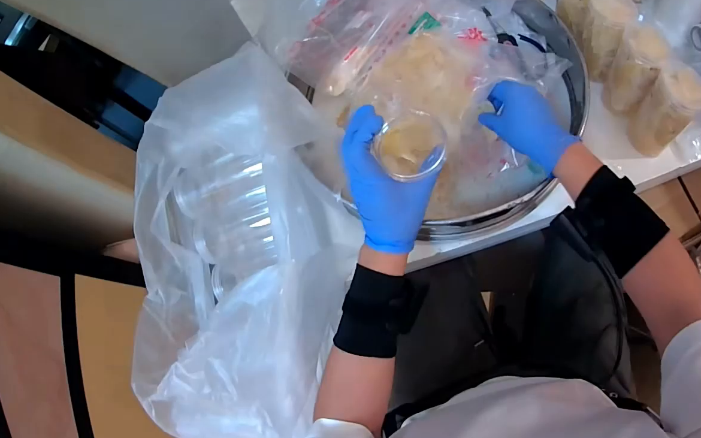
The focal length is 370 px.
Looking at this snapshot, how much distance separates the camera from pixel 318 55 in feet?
1.840

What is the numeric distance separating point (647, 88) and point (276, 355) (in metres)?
0.582

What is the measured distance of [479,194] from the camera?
48.9cm

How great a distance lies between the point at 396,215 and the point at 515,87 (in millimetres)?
222

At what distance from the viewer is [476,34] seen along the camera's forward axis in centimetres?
53.7

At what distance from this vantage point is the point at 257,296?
0.356 m

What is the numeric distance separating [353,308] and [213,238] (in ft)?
0.870

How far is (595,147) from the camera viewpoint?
449 millimetres

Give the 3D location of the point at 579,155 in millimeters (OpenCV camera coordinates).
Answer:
(238, -67, 328)

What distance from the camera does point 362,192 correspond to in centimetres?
37.2

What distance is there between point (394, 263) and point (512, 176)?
231 mm

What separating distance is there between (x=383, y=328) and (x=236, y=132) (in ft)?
0.903

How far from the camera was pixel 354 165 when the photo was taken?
0.355 m

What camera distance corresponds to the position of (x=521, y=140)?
15.02 inches

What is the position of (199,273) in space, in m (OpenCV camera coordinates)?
(-0.224, 0.079, 0.508)

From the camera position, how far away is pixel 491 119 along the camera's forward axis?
42.9 cm

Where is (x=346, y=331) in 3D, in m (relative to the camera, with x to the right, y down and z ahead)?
(-0.006, 0.124, 0.394)
